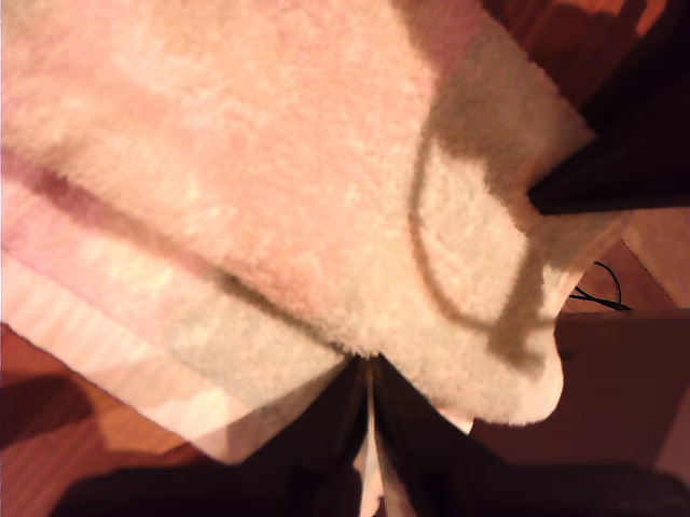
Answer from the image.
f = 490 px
* **real distance the point at (189, 362) to the point at (121, 122) (metres):** 0.06
* **direct distance the point at (292, 386)–the point at (84, 457) (metres):** 0.05
* **Distance (the point at (182, 17), the point at (604, 145)) (metres):** 0.11
* **depth at the point at (292, 386) (metres):** 0.12
* **viewer distance to the point at (100, 238) (metres):** 0.11
* **viewer distance to the point at (189, 362) (metres):** 0.11
* **more distant of the point at (604, 145) / the point at (84, 457):** point at (604, 145)
* **the point at (121, 122) depth estimate (metres):** 0.11
